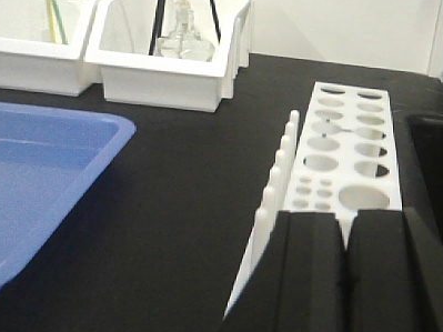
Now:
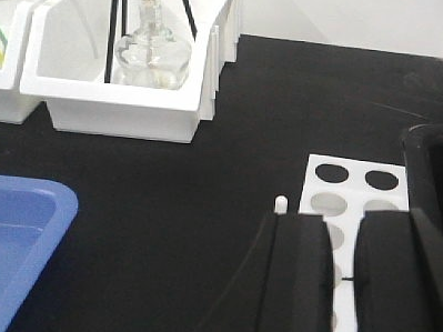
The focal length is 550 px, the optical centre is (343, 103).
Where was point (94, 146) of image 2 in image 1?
[138, 110]
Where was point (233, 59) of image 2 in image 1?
[246, 64]
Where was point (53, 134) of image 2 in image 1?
[104, 103]
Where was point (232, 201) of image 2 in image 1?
[250, 144]
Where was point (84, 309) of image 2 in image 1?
[142, 193]
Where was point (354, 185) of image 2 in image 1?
[349, 96]
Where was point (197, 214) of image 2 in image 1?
[223, 150]
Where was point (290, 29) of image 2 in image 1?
[292, 49]
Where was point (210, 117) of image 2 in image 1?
[230, 96]
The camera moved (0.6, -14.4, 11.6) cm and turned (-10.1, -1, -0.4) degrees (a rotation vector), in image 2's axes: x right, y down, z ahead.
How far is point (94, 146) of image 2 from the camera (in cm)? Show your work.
Same point in image 1: (138, 110)
Lens distortion: small
With the camera's turn undone = (138, 110) rotated by (10.1, 1, 0.4) degrees = (146, 11)
Disparity in y = 11 - 146 = -135 px
Pixels from centre = 11 - 103 = -92 px
Depth = (focal length × move down - pixels from centre × move ahead) / disparity = (550 × (-14.4) - (-92) × 11.6) / (-135) = (-7920 - (-1067.2)) / (-135) = -6852.8 / (-135) = 50.8 cm
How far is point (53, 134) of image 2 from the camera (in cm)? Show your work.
Same point in image 1: (104, 103)
Lens distortion: too large to triangulate
Estimated depth ≈ 52.2 cm
